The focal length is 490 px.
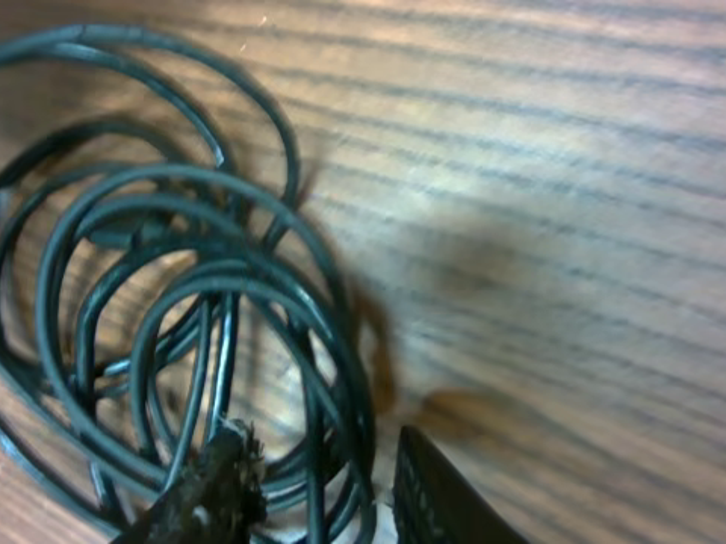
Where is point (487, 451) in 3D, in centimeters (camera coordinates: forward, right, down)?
(11.9, 3.0, 4.3)

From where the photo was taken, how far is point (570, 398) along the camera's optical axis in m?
0.116

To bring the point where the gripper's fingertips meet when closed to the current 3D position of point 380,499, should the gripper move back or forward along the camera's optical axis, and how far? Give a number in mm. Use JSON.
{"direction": "forward", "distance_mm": 29}

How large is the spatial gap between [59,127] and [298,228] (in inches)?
3.41

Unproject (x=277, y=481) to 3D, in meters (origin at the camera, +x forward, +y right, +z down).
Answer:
(0.125, -0.022, 0.054)

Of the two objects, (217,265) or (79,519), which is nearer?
(217,265)

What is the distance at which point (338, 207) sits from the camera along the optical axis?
12.8cm

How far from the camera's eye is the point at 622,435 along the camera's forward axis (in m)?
0.114

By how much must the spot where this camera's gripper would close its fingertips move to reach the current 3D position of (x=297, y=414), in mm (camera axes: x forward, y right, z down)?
(34, -11, 3)

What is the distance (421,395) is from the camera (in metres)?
0.123

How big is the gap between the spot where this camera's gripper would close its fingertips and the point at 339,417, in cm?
1.6

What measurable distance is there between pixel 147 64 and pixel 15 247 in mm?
71

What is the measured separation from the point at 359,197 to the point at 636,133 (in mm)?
65

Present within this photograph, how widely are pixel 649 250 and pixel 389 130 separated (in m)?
0.067

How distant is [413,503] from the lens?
0.249ft

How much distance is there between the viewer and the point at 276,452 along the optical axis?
130 millimetres

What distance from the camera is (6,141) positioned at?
0.150m

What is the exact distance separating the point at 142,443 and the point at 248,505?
0.220 feet

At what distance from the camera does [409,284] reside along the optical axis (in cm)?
12.4

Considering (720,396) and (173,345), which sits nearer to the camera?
(720,396)

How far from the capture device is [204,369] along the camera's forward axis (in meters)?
0.124

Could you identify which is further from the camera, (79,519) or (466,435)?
(79,519)

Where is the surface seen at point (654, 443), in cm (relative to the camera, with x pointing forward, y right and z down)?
(11.2, 6.4, 3.8)

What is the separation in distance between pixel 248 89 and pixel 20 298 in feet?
0.320

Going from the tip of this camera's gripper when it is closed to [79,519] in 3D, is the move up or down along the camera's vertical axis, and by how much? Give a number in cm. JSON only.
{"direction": "down", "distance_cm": 4.0}
